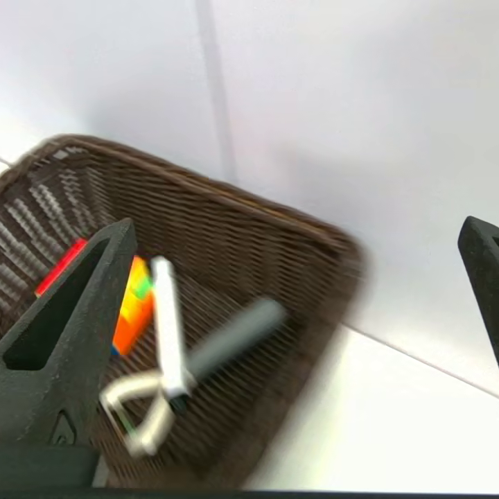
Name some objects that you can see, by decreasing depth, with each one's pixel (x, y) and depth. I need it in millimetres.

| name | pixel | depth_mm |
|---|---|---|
| gray cylinder | [249, 326] | 346 |
| white marker | [169, 332] | 339 |

